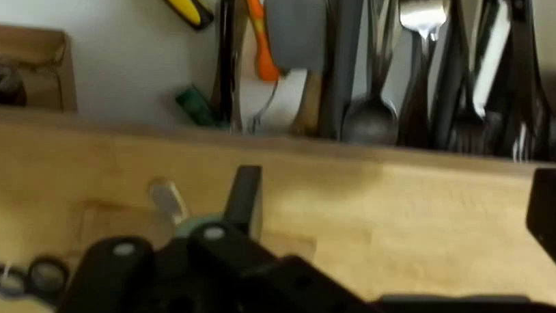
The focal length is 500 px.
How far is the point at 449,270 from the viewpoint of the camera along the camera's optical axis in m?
0.366

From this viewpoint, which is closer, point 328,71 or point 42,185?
point 42,185

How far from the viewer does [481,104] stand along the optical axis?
466 millimetres

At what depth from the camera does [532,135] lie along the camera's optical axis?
47.4cm

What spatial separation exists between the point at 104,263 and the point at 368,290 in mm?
305

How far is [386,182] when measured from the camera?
331 mm

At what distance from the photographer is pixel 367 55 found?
17.89 inches

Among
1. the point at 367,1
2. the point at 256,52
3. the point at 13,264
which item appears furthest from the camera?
the point at 256,52

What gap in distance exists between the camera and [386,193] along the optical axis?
33.6 cm

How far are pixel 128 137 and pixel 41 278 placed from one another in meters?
0.153

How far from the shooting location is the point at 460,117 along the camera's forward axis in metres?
0.473

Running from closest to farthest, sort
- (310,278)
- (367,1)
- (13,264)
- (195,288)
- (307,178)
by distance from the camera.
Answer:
(310,278) < (195,288) < (307,178) < (13,264) < (367,1)

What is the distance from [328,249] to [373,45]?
0.629 feet

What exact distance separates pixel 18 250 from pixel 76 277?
0.331 meters

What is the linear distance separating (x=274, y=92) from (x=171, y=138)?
177 millimetres

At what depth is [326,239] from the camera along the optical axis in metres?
0.360

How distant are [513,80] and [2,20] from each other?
19.36 inches

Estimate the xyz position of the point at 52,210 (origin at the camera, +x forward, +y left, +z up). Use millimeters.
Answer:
(367, 161, -38)

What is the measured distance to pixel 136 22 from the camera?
0.480 meters

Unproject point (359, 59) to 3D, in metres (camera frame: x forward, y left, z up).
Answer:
(0.458, -0.076, 0.090)

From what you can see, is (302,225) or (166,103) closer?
(302,225)

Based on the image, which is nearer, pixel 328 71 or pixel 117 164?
pixel 117 164

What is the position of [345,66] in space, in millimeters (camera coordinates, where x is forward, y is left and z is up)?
(451, -61, 82)
